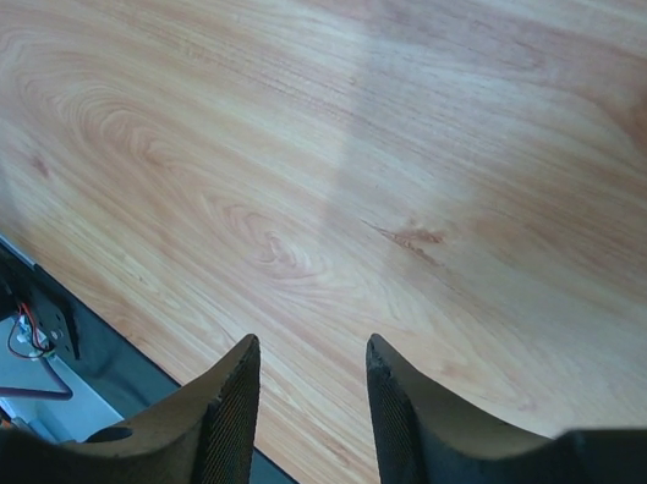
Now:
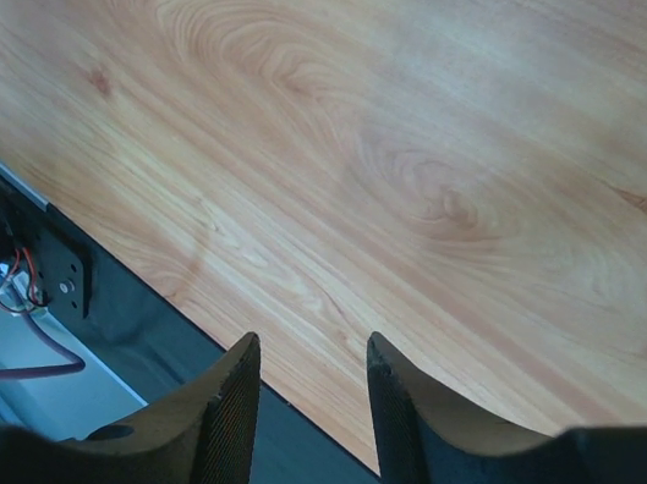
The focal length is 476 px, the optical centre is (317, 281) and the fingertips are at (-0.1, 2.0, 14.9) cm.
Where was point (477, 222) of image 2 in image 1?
[297, 261]
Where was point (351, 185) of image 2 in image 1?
[210, 237]
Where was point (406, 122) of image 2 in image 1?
[227, 183]
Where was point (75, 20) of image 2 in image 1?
[11, 118]
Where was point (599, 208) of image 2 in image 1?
[371, 244]
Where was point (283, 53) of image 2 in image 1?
[138, 134]
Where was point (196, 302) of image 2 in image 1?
[146, 341]
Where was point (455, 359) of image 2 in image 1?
[322, 382]
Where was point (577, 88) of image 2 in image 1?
[321, 145]
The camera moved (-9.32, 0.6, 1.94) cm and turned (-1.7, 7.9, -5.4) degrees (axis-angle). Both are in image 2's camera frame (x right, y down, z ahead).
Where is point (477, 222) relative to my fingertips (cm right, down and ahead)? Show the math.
In image 1: (297, 261)
Lens distortion: small
Corrected for the turn = (297, 261) rotated by (1.7, -7.9, 5.4) degrees = (233, 241)
Parallax in x = 233 - 477 = -244 px
Pixels from centre = 233 - 317 = -84 px
Depth = (focal length * move right - pixels from centre * move ahead) / parallax = (476 * (-9.32) - (-84) * 1.94) / (-244) = (-4436.32 - (-162.96)) / (-244) = -4273.36 / (-244) = 17.5 cm
Right of the camera = (x - centre x) * depth / focal length = (477 - 317) * 17.5 / 476 = 5.9 cm
Down from the camera = (y - centre y) * depth / focal length = (222 - 281) * 17.5 / 476 = -2.2 cm
Offset = (right, down, depth) - fingertips = (5.9, -2.2, 17.5) - (-0.1, 2.0, 14.9) = (6.0, -4.2, 2.6) cm
Would the fingertips close on that exact spot? no
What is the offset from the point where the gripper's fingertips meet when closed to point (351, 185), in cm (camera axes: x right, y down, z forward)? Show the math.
In image 1: (210, 237)
Lens distortion: small
Corrected for the turn = (210, 237) rotated by (1.7, -7.9, 5.4) degrees = (144, 207)
Parallax in x = 144 - 351 = -207 px
Pixels from centre = 144 - 317 = -173 px
Depth = (focal length * move right - pixels from centre * move ahead) / parallax = (476 * (-9.32) - (-173) * 1.94) / (-207) = (-4436.32 - (-335.62)) / (-207) = -4100.7 / (-207) = 19.8 cm
Right of the camera = (x - centre x) * depth / focal length = (351 - 317) * 19.8 / 476 = 1.4 cm
Down from the camera = (y - centre y) * depth / focal length = (185 - 281) * 19.8 / 476 = -4.0 cm
Offset = (right, down, depth) - fingertips = (1.4, -4.0, 19.8) - (-0.1, 2.0, 14.9) = (1.5, -6.0, 4.9) cm
Would the fingertips close on that exact spot? no
